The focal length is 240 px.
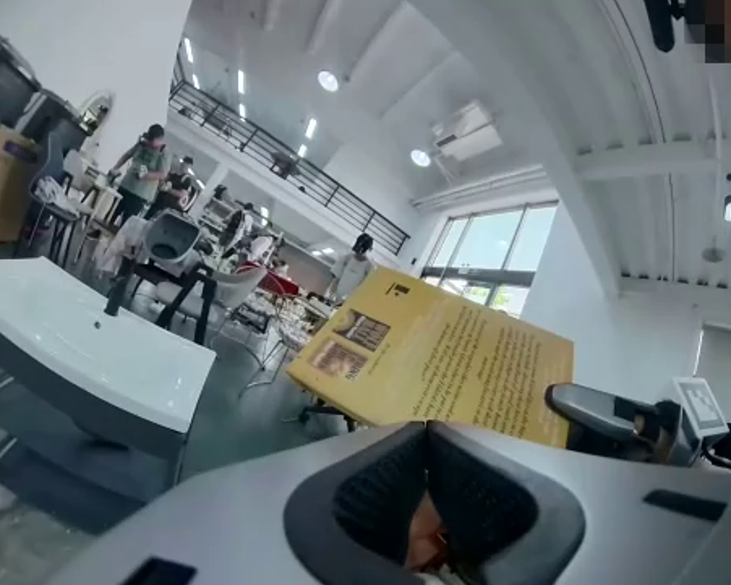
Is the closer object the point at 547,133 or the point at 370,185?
the point at 547,133

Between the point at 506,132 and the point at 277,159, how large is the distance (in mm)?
5816

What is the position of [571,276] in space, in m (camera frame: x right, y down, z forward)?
(3.216, -0.304, 2.992)

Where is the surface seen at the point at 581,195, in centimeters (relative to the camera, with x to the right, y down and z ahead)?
(178.4, -88.8, 150.2)

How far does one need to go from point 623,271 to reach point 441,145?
15.882 feet

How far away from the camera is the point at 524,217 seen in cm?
480.4

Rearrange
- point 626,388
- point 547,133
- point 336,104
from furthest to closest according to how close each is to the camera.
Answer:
point 336,104 → point 626,388 → point 547,133

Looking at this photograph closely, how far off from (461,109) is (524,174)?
1.976 m

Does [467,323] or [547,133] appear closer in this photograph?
[467,323]

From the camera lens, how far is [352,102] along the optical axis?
19.047 feet

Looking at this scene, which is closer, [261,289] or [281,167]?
[261,289]

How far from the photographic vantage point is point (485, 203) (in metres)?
5.762

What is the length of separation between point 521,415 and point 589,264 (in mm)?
4256

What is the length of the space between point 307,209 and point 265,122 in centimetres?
271.2

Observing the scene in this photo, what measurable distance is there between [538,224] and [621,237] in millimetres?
2866

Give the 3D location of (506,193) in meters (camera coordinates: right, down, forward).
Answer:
(3.316, -2.499, 5.075)

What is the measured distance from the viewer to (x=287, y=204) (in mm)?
6430

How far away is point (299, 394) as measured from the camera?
6.771 ft

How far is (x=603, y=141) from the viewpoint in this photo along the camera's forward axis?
46.23 inches

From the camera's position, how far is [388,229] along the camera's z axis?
24.314 feet

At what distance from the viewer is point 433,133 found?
542.3 centimetres

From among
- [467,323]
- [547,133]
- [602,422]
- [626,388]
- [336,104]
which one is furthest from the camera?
[336,104]

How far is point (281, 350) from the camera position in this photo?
3.056 metres
